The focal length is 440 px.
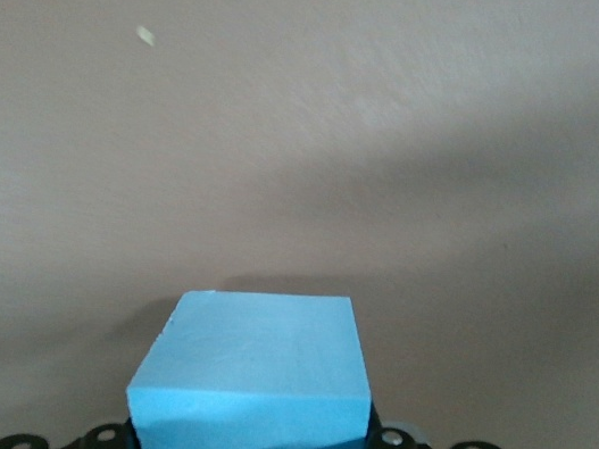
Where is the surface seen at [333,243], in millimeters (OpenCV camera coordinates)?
(15, 9, 194)

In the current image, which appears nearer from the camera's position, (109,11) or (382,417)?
(109,11)

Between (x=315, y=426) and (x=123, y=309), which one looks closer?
(x=315, y=426)

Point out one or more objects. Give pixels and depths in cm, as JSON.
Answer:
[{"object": "small matte sky-blue cube", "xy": [250, 405], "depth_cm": 10.4}]

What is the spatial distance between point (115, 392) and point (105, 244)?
0.062 metres

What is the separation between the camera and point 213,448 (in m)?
0.107

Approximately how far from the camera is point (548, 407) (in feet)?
0.719

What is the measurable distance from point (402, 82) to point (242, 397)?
15.0 centimetres

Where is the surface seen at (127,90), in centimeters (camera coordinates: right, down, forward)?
(-6.8, -5.3, 17.4)

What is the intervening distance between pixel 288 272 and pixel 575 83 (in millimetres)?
162

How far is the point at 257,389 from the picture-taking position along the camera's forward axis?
0.346ft

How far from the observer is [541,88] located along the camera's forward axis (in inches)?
8.24

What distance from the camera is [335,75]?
190 millimetres

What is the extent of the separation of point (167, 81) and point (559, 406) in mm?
242

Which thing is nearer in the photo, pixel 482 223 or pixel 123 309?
pixel 123 309

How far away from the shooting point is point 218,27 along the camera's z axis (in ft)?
0.590

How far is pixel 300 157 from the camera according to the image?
189 millimetres

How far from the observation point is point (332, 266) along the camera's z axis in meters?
0.194
